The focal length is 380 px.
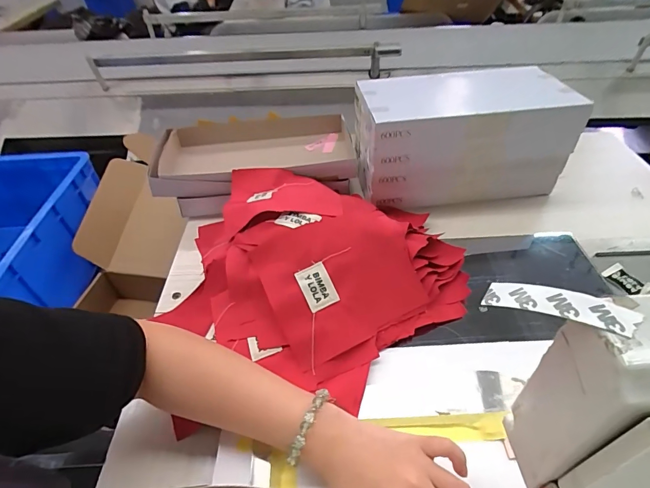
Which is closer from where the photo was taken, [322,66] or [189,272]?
[189,272]

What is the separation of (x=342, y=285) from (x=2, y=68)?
60.72 inches

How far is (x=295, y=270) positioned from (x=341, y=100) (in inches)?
32.15

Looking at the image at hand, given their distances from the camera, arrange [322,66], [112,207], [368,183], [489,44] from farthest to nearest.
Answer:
[489,44] > [322,66] > [112,207] > [368,183]

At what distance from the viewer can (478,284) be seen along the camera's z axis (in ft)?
1.594

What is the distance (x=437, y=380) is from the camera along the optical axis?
1.305ft

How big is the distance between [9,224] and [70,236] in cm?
27.7

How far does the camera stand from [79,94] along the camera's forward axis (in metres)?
1.121

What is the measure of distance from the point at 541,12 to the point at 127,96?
2.067 metres

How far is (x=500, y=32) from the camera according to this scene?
137.9cm

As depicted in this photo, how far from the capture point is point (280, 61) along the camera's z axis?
1.083 meters

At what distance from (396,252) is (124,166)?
655 mm

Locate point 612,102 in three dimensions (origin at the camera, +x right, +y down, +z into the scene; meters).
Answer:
(0.846, -0.415, 1.127)

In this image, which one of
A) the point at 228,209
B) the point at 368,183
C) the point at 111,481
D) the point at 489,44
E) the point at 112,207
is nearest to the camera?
the point at 111,481

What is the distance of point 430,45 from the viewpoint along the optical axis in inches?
51.18

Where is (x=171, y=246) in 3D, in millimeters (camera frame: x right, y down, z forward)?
(-316, 5, 789)

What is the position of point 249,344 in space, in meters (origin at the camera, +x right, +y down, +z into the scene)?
(-0.084, 0.112, 0.427)

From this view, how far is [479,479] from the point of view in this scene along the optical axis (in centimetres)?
32.8

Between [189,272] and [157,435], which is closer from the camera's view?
[157,435]

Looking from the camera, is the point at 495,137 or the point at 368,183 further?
the point at 368,183

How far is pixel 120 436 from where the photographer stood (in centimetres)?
38.2

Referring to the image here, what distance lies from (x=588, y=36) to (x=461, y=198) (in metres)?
1.317

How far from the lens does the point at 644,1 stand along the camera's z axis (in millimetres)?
1672
